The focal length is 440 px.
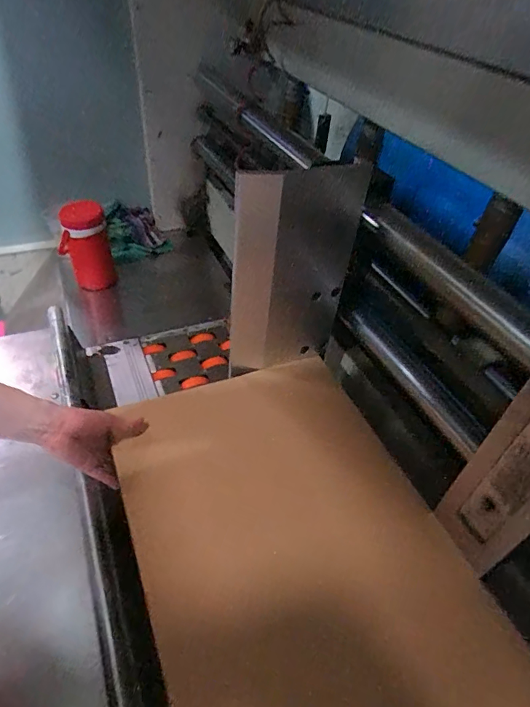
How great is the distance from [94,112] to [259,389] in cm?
131.6

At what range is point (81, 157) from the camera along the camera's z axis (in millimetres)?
1641

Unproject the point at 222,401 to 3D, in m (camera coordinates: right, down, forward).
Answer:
(-0.076, 0.086, 0.785)

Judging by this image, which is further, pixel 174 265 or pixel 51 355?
pixel 174 265

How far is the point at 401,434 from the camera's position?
832mm

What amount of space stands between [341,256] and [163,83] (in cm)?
96.9

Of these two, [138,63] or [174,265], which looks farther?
[174,265]

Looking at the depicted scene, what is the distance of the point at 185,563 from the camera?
64.5 cm

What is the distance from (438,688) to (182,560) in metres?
0.363

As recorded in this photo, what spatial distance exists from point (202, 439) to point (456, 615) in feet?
1.439

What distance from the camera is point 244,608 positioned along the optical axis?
0.612m

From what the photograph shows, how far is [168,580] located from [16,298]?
1.286m

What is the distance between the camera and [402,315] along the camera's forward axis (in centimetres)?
76.2

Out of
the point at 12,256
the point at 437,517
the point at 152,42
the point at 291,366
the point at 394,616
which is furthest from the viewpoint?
the point at 12,256

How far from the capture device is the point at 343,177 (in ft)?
2.634

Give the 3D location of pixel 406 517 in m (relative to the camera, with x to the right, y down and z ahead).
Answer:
(0.210, 0.244, 0.659)

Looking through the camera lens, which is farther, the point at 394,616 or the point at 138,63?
the point at 138,63

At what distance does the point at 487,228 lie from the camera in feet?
2.611

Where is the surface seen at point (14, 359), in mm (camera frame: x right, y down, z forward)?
(-538, 13, 950)

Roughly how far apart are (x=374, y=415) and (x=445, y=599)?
35.5 centimetres

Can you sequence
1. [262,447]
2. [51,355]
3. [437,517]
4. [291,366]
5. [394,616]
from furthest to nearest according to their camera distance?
[51,355]
[291,366]
[262,447]
[437,517]
[394,616]

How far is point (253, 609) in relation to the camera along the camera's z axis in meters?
0.611

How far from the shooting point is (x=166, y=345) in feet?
3.983
